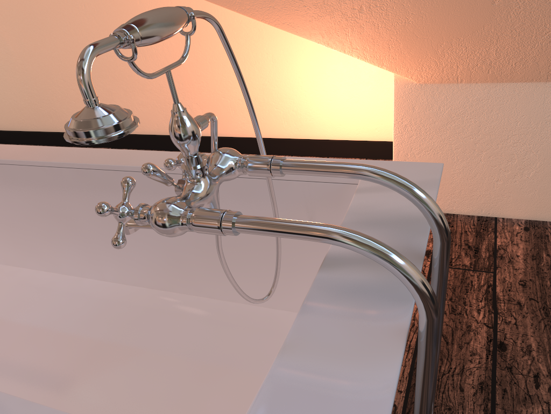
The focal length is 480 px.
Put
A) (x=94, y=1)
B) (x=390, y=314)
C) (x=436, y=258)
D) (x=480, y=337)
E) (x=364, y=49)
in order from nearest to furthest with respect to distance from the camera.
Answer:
(x=390, y=314)
(x=436, y=258)
(x=480, y=337)
(x=364, y=49)
(x=94, y=1)

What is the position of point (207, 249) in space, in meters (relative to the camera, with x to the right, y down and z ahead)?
(-0.17, 0.06, 1.20)

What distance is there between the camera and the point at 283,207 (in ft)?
3.40

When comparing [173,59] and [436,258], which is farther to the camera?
[173,59]

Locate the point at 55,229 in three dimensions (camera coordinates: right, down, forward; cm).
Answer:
(-63, 1, 136)

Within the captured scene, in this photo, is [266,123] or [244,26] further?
[266,123]

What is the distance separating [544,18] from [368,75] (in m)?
1.05

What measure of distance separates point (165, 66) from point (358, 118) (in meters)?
1.13

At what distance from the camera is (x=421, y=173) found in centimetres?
91

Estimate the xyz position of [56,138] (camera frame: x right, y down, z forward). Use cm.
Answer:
(-153, -61, 332)

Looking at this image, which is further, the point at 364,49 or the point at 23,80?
the point at 23,80

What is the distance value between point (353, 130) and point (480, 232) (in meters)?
0.93

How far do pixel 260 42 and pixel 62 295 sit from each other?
5.40 ft

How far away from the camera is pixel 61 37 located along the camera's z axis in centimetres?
283

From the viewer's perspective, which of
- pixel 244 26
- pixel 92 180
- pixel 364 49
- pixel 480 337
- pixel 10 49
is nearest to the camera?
pixel 92 180

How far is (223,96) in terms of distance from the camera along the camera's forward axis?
8.80 feet

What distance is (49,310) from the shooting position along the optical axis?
1300 mm

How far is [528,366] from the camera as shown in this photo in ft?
4.34

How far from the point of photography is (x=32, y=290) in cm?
139

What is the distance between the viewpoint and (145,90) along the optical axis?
2.84m

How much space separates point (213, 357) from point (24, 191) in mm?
714

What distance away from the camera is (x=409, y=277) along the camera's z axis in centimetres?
50

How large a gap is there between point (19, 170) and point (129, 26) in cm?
96
